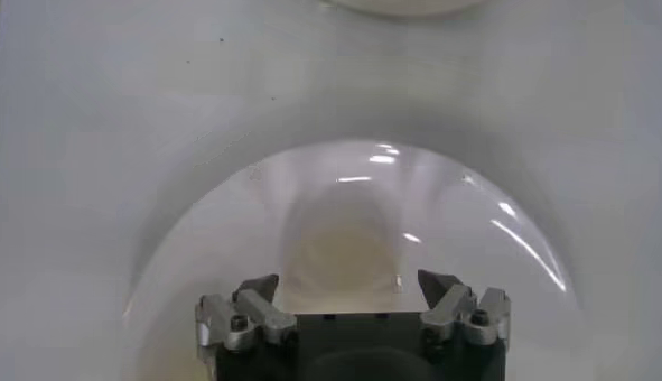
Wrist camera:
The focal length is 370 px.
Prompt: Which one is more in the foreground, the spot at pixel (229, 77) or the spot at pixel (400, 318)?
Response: The spot at pixel (400, 318).

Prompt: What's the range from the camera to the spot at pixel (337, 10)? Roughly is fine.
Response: 0.29 m.

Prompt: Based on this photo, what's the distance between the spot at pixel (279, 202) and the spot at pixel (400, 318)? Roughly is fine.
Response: 0.13 m.

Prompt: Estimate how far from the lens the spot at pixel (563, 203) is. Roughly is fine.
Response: 0.29 m.

